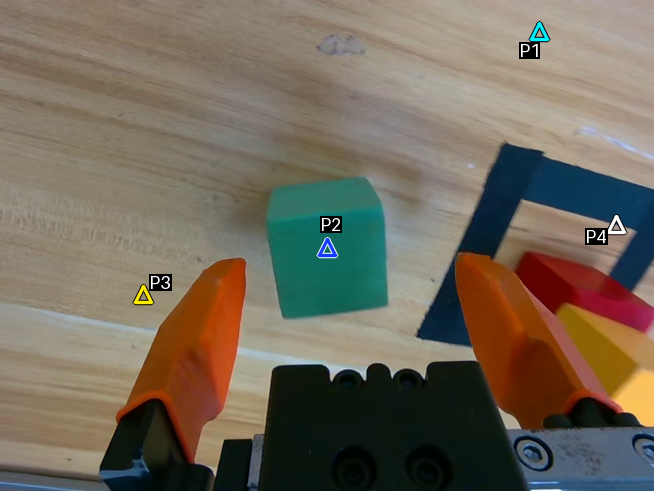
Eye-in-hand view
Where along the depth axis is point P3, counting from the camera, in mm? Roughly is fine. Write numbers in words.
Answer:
One hundred eighty-seven millimetres
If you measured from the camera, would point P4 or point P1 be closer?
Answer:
Point P1
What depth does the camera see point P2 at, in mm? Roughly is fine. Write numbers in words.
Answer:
One hundred thirty-nine millimetres
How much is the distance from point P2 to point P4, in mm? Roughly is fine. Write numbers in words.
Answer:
One hundred forty-seven millimetres
